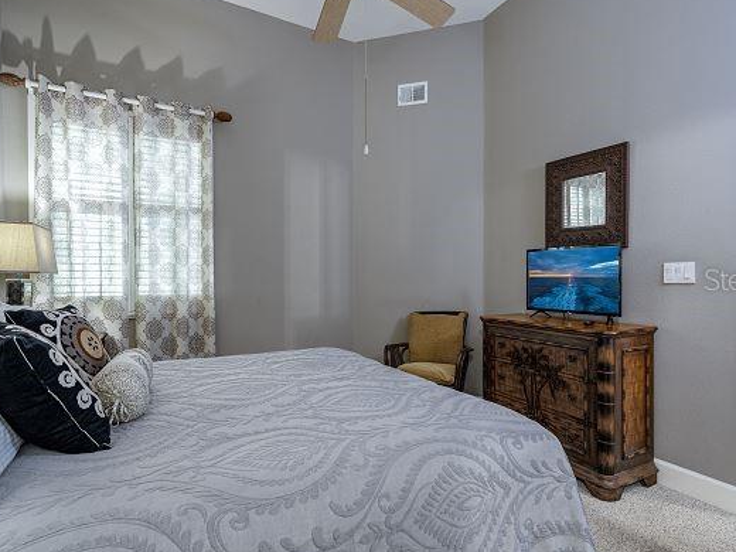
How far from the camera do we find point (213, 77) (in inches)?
137

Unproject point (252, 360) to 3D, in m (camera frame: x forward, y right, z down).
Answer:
(2.15, -0.57, 0.42)

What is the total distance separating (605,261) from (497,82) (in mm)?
1996

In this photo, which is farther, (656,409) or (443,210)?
(443,210)

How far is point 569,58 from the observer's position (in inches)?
116

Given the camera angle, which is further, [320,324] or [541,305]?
[320,324]

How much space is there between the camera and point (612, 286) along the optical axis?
2393 millimetres

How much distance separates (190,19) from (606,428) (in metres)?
4.04

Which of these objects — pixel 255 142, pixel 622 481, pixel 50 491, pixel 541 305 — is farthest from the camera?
pixel 255 142

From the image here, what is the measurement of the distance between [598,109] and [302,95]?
2432mm

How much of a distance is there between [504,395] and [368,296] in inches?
64.5

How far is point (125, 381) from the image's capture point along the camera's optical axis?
130cm

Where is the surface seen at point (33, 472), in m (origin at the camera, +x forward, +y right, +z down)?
(0.97, -0.74, 0.43)

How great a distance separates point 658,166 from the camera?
2382 millimetres

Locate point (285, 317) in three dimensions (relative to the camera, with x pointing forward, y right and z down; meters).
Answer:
(3.78, -0.72, 0.37)

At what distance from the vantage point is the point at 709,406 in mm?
2149

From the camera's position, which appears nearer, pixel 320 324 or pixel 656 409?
pixel 656 409

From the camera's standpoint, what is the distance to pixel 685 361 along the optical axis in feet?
7.40

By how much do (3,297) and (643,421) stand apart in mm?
3867

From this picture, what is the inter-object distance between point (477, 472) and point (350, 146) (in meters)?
3.50

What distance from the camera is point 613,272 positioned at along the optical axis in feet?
7.83

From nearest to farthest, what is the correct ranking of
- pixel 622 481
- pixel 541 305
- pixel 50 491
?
pixel 50 491 < pixel 622 481 < pixel 541 305

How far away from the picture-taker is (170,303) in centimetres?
318
